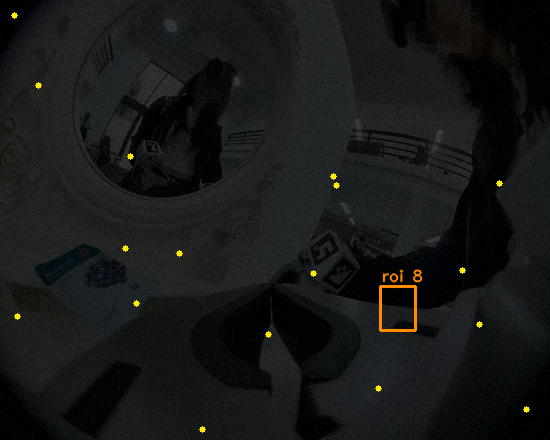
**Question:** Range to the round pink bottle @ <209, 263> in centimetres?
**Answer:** 24.1 cm.

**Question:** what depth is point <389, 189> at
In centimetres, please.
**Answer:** 234.8 cm.

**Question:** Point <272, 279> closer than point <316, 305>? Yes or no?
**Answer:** No.

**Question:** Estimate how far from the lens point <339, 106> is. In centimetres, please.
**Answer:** 58.9 cm.

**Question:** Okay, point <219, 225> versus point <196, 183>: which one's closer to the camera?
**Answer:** Point <196, 183>.

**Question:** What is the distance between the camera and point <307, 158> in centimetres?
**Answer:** 52.7 cm.

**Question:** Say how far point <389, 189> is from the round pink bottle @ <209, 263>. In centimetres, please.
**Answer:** 333.1 cm.

